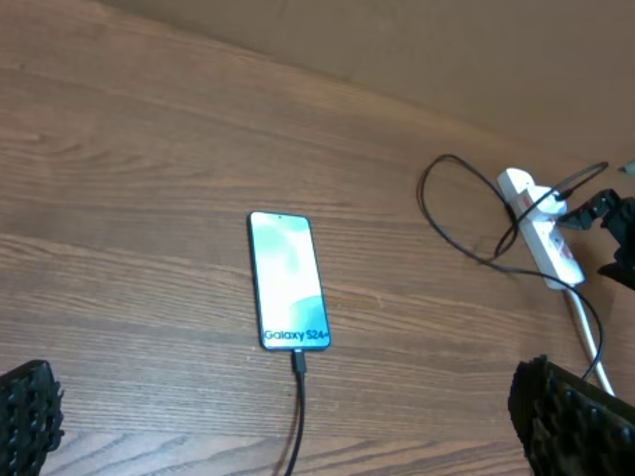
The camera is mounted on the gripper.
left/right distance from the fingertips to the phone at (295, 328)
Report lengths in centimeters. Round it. Right: 2 centimeters.
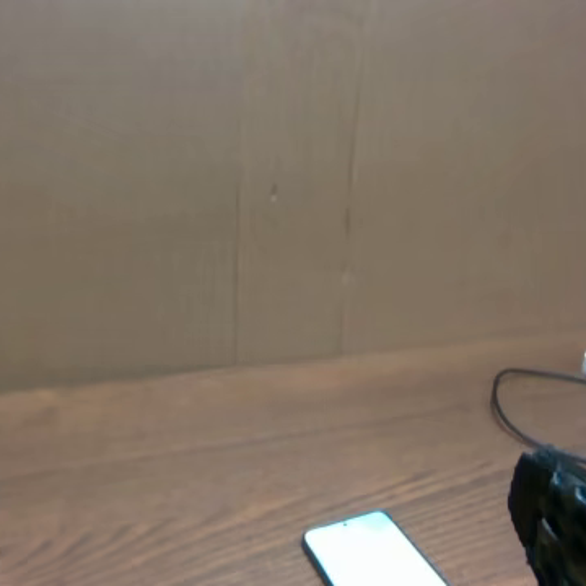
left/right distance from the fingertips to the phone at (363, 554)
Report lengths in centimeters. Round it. Right: 9 centimeters.
